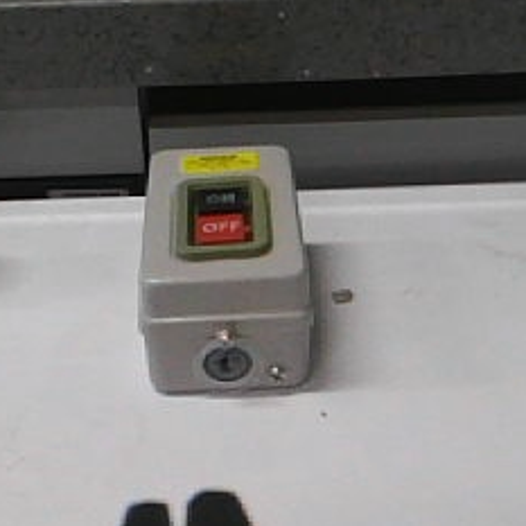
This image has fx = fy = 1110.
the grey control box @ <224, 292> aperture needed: 5.6 cm
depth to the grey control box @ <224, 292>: 36.8 cm
